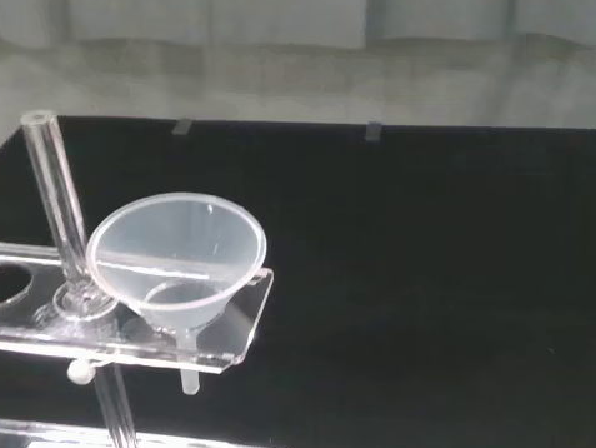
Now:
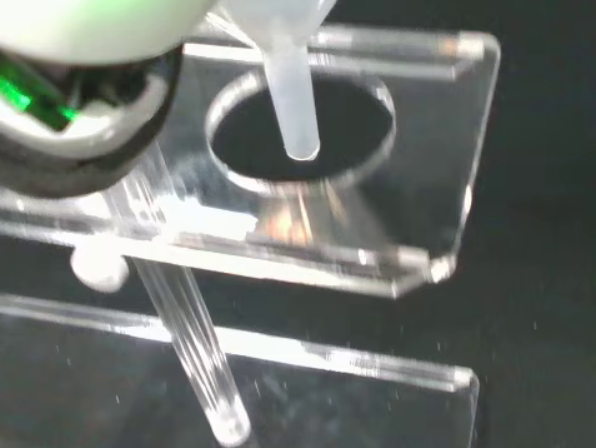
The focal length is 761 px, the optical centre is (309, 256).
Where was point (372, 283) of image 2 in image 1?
[212, 368]
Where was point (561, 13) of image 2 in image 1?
[360, 232]
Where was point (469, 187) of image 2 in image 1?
[253, 328]
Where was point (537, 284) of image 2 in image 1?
[332, 400]
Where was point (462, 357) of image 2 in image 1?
[283, 445]
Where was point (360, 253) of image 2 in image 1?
[206, 355]
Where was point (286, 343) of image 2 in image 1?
[173, 439]
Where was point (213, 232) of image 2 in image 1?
[142, 347]
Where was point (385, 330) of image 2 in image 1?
[237, 430]
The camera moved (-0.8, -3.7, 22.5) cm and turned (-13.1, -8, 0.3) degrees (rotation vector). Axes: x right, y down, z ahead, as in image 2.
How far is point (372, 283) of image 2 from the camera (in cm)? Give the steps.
Same point in image 1: (212, 368)
Lens distortion: small
With the camera's turn undone = (212, 368) rotated by (13.1, 8, -0.3) degrees = (320, 193)
Shift in y = 193 - 283 = -90 px
Pixels from centre = 193 - 256 = -63 px
Depth = (focal length * move down - pixels from centre * move ahead) / shift = (761 * (-3.7) - (-63) * 22.5) / (-90) = (-2815.7 - (-1417.5)) / (-90) = -1398.2 / (-90) = 15.5 cm
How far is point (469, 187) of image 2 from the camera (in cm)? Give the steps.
Same point in image 1: (253, 328)
Lens distortion: small
With the camera's turn undone = (253, 328) rotated by (13.1, 8, -0.3) degrees = (360, 153)
Shift in x = 360 - 469 = -109 px
Pixels from centre = 360 - 309 = 51 px
Depth = (focal length * move right - pixels from centre * move ahead) / shift = (761 * (-0.8) - 51 * 22.5) / (-109) = (-608.8 - 1147.5) / (-109) = -1756.3 / (-109) = 16.1 cm
